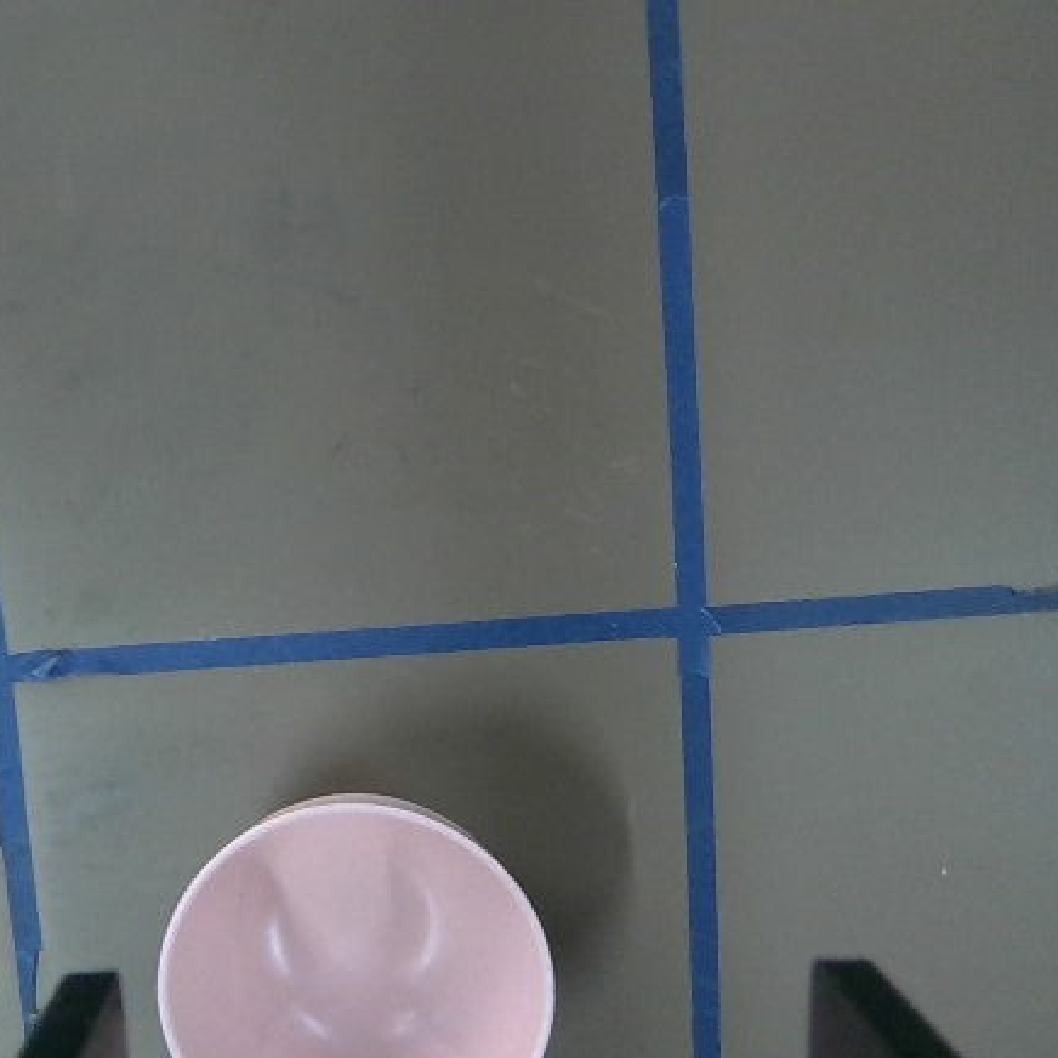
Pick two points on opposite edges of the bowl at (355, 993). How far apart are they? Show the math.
Actual size ≈ 11.9 cm
Edge pixels: (158, 980), (554, 980)
Apparent size = 554 - 158 = 396 px
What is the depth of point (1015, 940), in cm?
38.9
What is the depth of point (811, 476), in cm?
36.9
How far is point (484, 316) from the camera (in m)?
0.36
